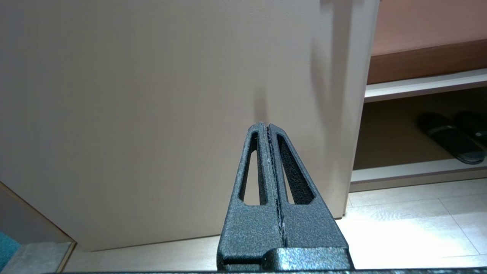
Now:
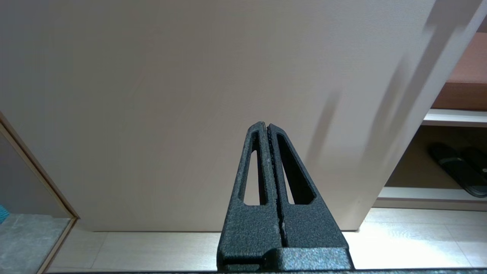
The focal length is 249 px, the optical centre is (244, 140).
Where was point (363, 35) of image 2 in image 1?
[261, 29]
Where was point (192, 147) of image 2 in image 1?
[145, 162]
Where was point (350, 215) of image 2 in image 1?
[331, 203]
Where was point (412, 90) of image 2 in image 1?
[337, 71]
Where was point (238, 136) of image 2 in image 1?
[182, 145]
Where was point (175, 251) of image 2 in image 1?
[163, 261]
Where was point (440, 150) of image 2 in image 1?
[428, 120]
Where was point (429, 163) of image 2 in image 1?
[418, 136]
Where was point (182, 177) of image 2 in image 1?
[148, 191]
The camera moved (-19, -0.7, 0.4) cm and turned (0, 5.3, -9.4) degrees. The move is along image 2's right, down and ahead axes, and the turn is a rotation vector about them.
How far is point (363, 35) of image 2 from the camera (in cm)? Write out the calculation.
In image 1: (261, 29)
Lens distortion: small
Corrected for the turn = (261, 29) rotated by (0, -5.3, 9.4) degrees = (256, 32)
Disparity in x = 256 − 363 = -107 px
Pixels from centre = 256 − 244 = 12 px
Depth = (focal length × move right − pixels from centre × move ahead) ÷ disparity = (249 × (-19) − 12 × 0.4) ÷ (-107) = (-4731 − 4.8) ÷ (-107) = -4735.8 ÷ (-107) = 44.3 cm
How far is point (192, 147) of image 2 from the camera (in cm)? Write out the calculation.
In image 1: (145, 162)
Lens distortion: small
Corrected for the turn = (145, 162) rotated by (0, -5.3, 9.4) degrees = (115, 144)
Disparity in x = 115 − 192 = -77 px
Pixels from centre = 115 − 244 = -129 px
Depth = (focal length × move right − pixels from centre × move ahead) ÷ disparity = (249 × (-19) − (-129) × 0.4) ÷ (-77) = (-4731 − (-51.6)) ÷ (-77) = -4679.4 ÷ (-77) = 60.8 cm
